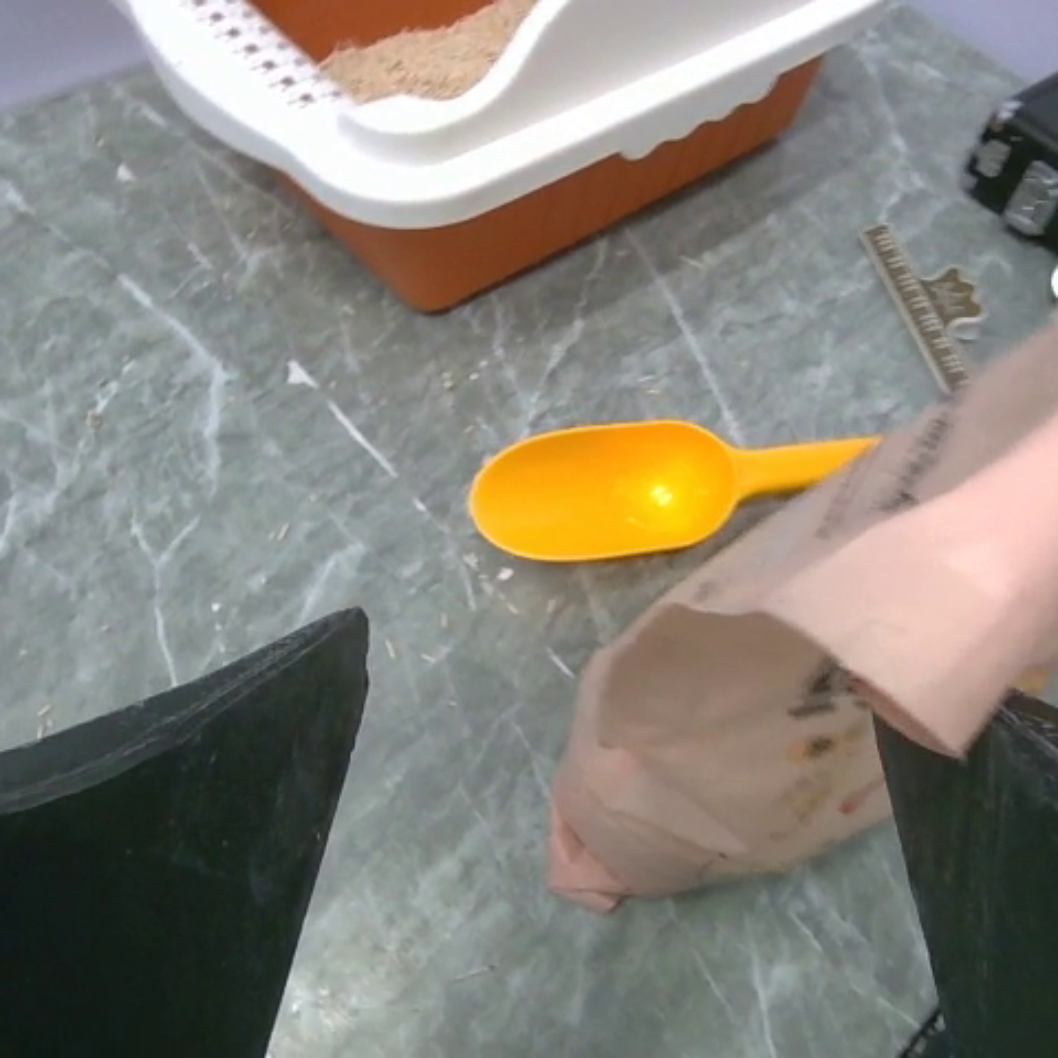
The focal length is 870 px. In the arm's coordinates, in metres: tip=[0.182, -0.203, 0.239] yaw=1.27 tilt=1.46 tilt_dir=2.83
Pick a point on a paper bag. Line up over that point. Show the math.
Paper bag: pixel (942, 574)
Going straight down, the gripper lands at: (564, 890)
Gap right in the picture ~ 0.033 m
Gap up in the picture ~ -0.016 m (measured parallel to the ground, though from here the point appears above the landing spot)
Picture right, in the arm's axes = (cos(yaw), sin(yaw)) = (cos(1.27), sin(1.27)) = (0.296, 0.955)
Picture up, in the arm's axes = (-sin(yaw), cos(yaw)) = (-0.955, 0.296)
Move = gap right * picture right + gap up * picture up = 0.033 * (0.296, 0.955) + (-0.016) * (-0.955, 0.296) = (0.025, 0.027) m
Goal = tip + move = (0.182, -0.203) + (0.025, 0.027) = (0.207, -0.176) m
Distance to move = sqrt(0.025**2 + 0.027**2) = 0.037 m
Lined up to begin with (within 0.02 m)? 0.037 >= 0.02, so no
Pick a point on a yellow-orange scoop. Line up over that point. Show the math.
Yellow-orange scoop: pixel (618, 490)
Going straight down, the gripper lands at: (564, 890)
Gap right in the picture ~ 0.012 m
Gap up in the picture ~ 0.174 m
Picture right, in the arm's axes = (cos(yaw), sin(yaw)) = (cos(1.27), sin(1.27)) = (0.296, 0.955)
Picture up, in the arm's axes = (-sin(yaw), cos(yaw)) = (-0.955, 0.296)
Move = gap right * picture right + gap up * picture up = 0.012 * (0.296, 0.955) + 0.174 * (-0.955, 0.296) = (-0.163, 0.063) m
Goal = tip + move = (0.182, -0.203) + (-0.163, 0.063) = (0.019, -0.140) m
Distance to move = sqrt((-0.163)**2 + 0.063**2) = 0.175 m
Lined up to begin with (within 0.02 m)? 0.175 >= 0.02, so no
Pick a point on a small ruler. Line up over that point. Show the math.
Small ruler: pixel (942, 307)
Going straight down, the gripper lands at: (564, 890)
Gap right in the picture ~ 0.201 m
Gap up in the picture ~ 0.333 m
Picture right, in the arm's axes = (cos(yaw), sin(yaw)) = (cos(1.27), sin(1.27)) = (0.296, 0.955)
Picture up, in the arm's axes = (-sin(yaw), cos(yaw)) = (-0.955, 0.296)
Move = gap right * picture right + gap up * picture up = 0.201 * (0.296, 0.955) + 0.333 * (-0.955, 0.296) = (-0.259, 0.291) m
Goal = tip + move = (0.182, -0.203) + (-0.259, 0.291) = (-0.077, 0.088) m
Distance to move = sqrt((-0.259)**2 + 0.291**2) = 0.390 m
Lined up to begin with (within 0.02 m)? 0.390 >= 0.02, so no
